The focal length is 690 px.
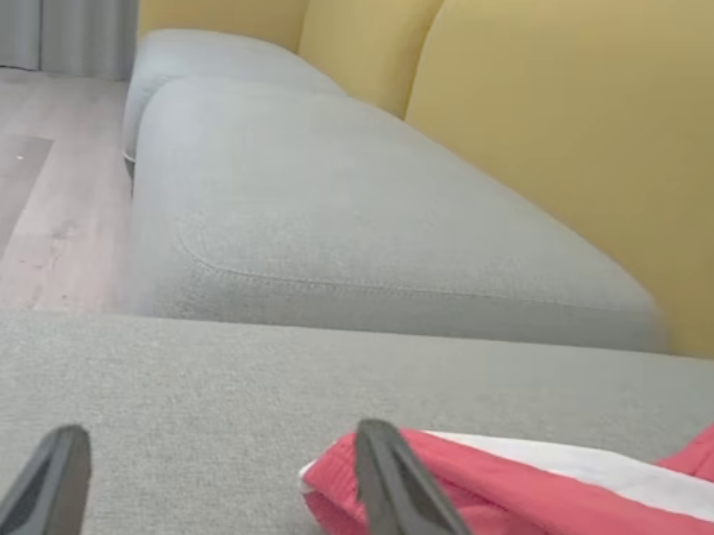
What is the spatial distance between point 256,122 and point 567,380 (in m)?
0.796

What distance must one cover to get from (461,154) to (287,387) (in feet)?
3.705

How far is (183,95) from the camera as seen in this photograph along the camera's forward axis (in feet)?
4.463

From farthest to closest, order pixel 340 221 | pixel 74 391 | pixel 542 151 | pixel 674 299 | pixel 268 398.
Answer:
pixel 542 151 > pixel 674 299 > pixel 340 221 > pixel 268 398 > pixel 74 391

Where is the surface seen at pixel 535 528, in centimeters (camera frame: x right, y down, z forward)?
(5.5, 8.1, 21.5)

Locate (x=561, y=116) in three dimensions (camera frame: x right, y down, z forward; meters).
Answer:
(0.299, -0.221, 1.161)

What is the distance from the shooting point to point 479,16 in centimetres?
148.7

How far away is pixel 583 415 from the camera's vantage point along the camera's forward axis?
0.416 m

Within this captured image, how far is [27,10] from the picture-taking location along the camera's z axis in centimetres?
336.3

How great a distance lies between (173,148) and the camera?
1.011 meters

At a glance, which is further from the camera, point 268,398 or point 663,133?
point 663,133

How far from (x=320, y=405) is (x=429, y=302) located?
0.356 metres

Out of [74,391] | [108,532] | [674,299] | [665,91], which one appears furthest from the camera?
[665,91]

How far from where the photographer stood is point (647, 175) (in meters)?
0.958

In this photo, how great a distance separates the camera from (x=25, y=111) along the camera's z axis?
102.03 inches

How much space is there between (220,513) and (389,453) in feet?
0.624

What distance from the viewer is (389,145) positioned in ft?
3.826

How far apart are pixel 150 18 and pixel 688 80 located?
7.609ft

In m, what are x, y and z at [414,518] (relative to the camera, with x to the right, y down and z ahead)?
(0.007, 0.030, 0.081)

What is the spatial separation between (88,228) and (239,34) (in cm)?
149.5

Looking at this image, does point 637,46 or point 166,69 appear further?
point 166,69

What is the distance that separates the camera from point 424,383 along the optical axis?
41.2 centimetres

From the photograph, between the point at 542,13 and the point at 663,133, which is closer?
the point at 663,133
